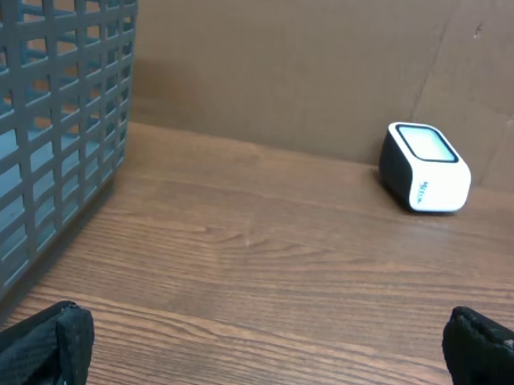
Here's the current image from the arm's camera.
- Find the left/right offset of the basket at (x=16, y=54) relative to the tips of the gripper. Answer in a sentence.
- Taken left-right from the claw, the basket is located 0.135 m left.
- In the gripper's own coordinates, how far up or down is the basket from its approach axis? Answer in a sentence.
- The gripper-frame vertical offset from the gripper line to the basket comes out to 0.052 m up.
